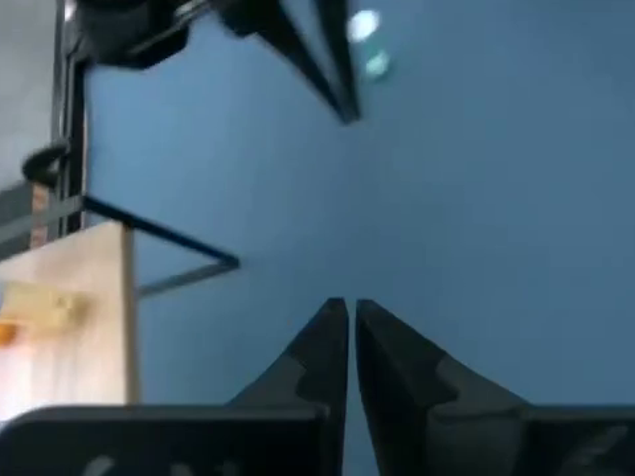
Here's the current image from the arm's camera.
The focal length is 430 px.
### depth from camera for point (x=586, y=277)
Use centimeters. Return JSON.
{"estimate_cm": 30.1}

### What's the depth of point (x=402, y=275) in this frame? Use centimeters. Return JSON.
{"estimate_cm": 34.9}

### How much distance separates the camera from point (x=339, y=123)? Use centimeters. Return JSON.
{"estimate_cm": 40.6}

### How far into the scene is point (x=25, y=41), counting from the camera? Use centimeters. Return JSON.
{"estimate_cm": 212.9}

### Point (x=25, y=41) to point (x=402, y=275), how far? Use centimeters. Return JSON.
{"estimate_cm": 256.9}

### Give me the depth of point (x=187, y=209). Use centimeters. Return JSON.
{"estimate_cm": 44.8}

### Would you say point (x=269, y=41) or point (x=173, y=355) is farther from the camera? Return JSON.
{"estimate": "point (x=173, y=355)"}

